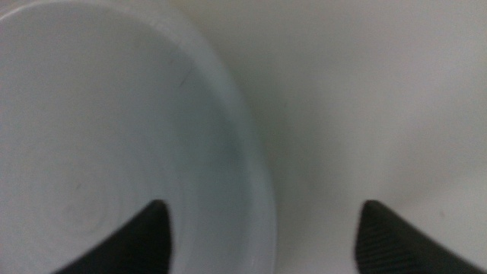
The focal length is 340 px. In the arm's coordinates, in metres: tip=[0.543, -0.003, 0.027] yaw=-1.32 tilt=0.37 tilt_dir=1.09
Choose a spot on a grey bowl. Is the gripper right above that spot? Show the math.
Grey bowl: at (100, 137)
Going straight down, the gripper lands at: (280, 199)
Error right in the picture ≈ -0.088 m
Error up in the picture ≈ 0.025 m
Picture right, in the arm's axes = (cos(yaw), sin(yaw)) = (cos(-1.32), sin(-1.32)) = (0.248, -0.969)
Picture up, in the arm's axes = (-sin(yaw), cos(yaw)) = (0.969, 0.248)
Move = error right · picture right + error up · picture up = -0.088 · (0.248, -0.969) + 0.025 · (0.969, 0.248) = (0.002, 0.091) m
Target = tip + move = (0.543, -0.003) + (0.002, 0.091) = (0.545, 0.088) m
Distance to move = √(0.002² + 0.091²) = 0.091 m
Lined up (within 0.02 m)? 0.091 ≥ 0.02, so no
